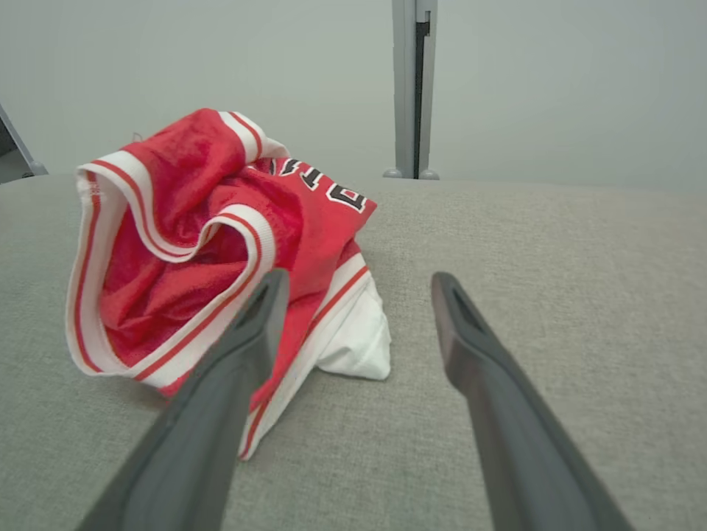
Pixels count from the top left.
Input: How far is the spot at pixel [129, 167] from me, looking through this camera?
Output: 16.8 cm.
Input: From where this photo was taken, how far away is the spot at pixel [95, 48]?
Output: 71.0 cm.
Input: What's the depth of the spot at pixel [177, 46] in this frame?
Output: 66.4 cm.
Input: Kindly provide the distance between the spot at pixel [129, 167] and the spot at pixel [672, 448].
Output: 28.6 cm.
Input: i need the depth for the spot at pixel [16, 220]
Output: 40.3 cm.
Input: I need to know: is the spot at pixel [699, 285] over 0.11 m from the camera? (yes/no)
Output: Yes.
